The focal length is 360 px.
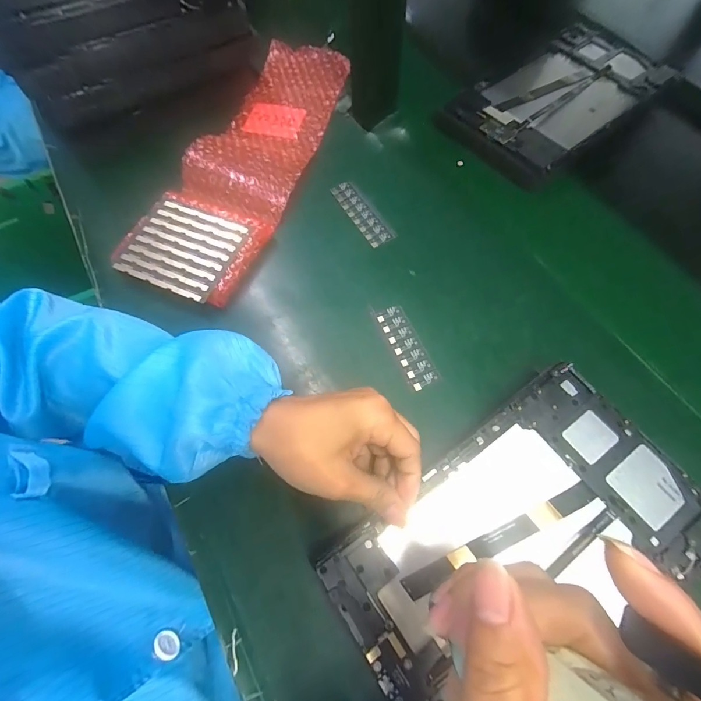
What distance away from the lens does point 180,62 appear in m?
0.403

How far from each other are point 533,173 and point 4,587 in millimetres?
528

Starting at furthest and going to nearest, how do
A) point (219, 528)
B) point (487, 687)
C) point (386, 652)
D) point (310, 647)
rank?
point (219, 528) → point (310, 647) → point (386, 652) → point (487, 687)

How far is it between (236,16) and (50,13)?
175 millimetres

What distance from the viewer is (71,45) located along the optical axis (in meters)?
0.356

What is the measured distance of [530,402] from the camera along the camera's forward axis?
0.902 feet

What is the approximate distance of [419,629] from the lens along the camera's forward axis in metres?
0.222

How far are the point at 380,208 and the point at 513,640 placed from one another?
0.374m

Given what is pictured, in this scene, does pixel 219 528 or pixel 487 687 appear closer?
pixel 487 687

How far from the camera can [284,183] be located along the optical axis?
39.1 centimetres

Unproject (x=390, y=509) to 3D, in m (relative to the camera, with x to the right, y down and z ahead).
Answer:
(0.026, 0.103, 0.236)

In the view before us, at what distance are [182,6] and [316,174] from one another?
0.686 feet

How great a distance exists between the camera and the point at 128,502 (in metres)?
0.290

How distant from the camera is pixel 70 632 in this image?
209mm

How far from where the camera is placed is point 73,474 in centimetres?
24.1

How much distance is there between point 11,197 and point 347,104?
24.30 inches

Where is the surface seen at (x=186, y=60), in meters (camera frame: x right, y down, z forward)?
(-0.183, -0.323, 0.405)

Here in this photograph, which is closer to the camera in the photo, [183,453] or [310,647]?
[183,453]

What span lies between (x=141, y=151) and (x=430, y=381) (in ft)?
1.429

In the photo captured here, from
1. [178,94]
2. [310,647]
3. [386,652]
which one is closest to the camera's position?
[386,652]

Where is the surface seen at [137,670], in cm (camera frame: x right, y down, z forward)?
(-13.7, 20.5, 23.2)

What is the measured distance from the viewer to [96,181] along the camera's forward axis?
0.452 meters

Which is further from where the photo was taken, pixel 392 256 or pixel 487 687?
pixel 392 256
